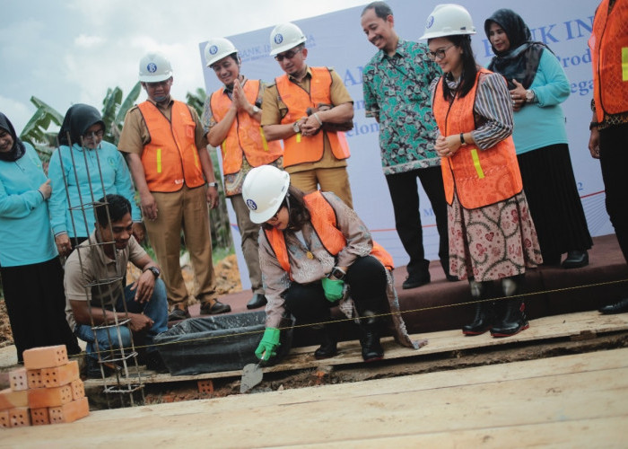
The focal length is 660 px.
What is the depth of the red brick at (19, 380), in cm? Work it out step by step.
Opposite edges: (18, 368), (18, 390)
Actual span ≈ 10.7 cm
Apparent span = 390 - 368 = 22 px
Distance from the camera = focal length * actual span / apparent span = 660 * 10.7 / 22 = 321.0 cm
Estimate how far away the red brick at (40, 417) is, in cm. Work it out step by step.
Opposite edges: (30, 416), (49, 416)
Actual span ≈ 9.1 cm
Apparent span = 49 - 30 = 19 px
Distance from the camera = focal length * actual span / apparent span = 660 * 9.1 / 19 = 316.1 cm
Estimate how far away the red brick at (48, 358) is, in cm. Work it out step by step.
Opposite edges: (23, 360), (67, 354)
Actual span ≈ 20.9 cm
Apparent span = sqrt((67 - 23)^2 + (360 - 354)^2) = 44 px
Distance from the camera = focal length * actual span / apparent span = 660 * 20.9 / 44 = 313.5 cm
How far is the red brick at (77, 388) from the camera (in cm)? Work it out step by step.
Opposite edges: (76, 380), (79, 399)
Actual span ≈ 9.4 cm
Apparent span = sqrt((79 - 76)^2 + (399 - 380)^2) = 19 px
Distance from the camera = focal length * actual span / apparent span = 660 * 9.4 / 19 = 326.5 cm
